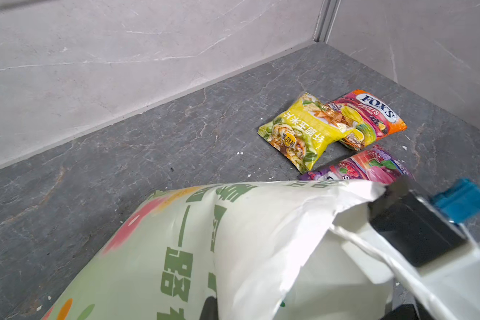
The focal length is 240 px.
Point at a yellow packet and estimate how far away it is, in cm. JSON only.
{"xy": [300, 133], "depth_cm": 45.1}
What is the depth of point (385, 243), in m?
0.120
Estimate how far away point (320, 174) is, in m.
0.415
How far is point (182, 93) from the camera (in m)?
0.576
